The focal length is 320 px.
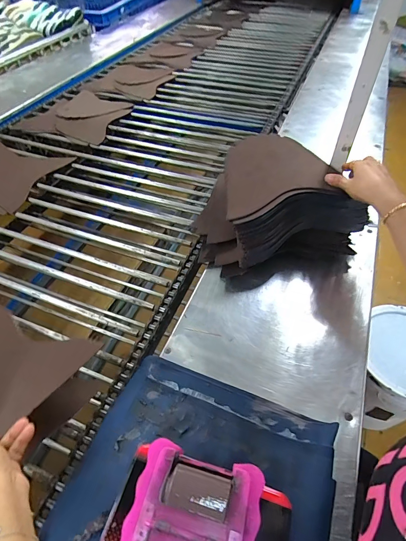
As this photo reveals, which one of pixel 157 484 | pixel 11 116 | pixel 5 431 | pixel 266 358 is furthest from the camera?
pixel 11 116

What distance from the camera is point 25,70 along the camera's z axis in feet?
4.525

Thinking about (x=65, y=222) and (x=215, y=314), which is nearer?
(x=215, y=314)

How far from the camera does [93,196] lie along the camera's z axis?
2.621 feet

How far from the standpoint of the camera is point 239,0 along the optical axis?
2.103 m

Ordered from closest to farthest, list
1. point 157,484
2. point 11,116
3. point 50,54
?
point 157,484 → point 11,116 → point 50,54

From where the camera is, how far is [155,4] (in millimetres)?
2029

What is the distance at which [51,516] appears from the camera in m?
0.380

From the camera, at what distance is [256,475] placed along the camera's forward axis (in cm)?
28.5

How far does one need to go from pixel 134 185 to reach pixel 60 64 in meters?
1.144

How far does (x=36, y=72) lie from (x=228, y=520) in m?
1.759

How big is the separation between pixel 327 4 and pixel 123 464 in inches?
88.10

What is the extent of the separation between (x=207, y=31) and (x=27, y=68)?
0.955 meters

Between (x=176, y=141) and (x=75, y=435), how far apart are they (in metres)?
0.812

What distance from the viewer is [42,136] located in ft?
3.251

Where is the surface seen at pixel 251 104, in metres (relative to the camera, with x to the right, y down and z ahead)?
(0.173, -0.584, 1.120)

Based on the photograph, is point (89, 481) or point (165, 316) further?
point (165, 316)

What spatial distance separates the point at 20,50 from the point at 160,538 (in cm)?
177.0

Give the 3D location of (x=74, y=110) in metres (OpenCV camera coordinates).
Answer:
(-0.444, -0.554, 1.099)

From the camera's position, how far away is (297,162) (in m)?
0.597

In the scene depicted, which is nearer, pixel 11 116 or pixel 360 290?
pixel 360 290

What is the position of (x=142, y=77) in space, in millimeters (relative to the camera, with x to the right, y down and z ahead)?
(-249, -795, 1305)

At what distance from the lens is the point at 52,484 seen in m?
0.407
